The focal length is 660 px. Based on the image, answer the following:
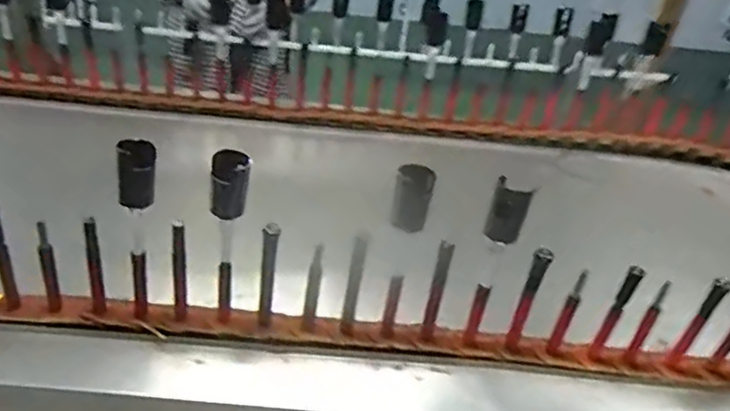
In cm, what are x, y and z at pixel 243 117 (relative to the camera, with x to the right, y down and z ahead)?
(-26.3, -18.6, 140.5)

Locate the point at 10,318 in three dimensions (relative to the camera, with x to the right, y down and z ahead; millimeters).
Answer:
(-446, 141, 787)

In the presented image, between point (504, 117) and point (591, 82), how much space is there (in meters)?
0.196

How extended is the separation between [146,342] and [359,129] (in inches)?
30.55

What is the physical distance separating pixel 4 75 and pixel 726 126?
5.095 ft

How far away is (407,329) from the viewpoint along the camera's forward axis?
2.699 ft

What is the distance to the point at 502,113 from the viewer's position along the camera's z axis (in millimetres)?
1429

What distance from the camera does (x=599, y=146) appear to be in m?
1.472

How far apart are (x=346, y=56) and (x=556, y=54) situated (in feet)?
2.006

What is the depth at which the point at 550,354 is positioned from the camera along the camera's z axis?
0.838 meters

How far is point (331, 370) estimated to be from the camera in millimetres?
800

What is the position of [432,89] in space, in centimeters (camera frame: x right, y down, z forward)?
(13.4, -23.7, 139.1)

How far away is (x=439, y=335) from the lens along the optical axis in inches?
32.54

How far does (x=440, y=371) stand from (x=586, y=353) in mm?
192

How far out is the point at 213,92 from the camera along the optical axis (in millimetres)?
1449

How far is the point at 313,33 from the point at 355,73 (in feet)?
1.218

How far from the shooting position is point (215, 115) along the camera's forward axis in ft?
4.572

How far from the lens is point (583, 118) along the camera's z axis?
1.454 m
